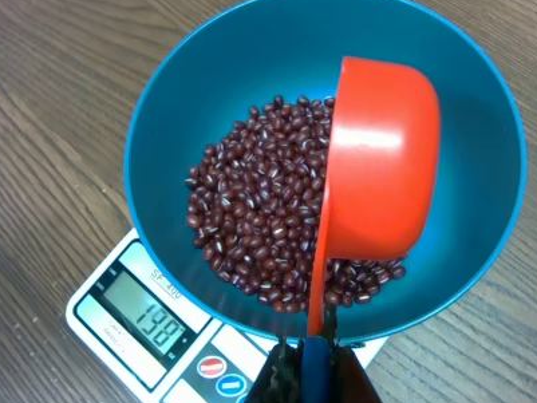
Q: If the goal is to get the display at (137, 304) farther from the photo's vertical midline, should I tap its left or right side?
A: right
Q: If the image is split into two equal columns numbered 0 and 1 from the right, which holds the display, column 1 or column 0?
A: column 1
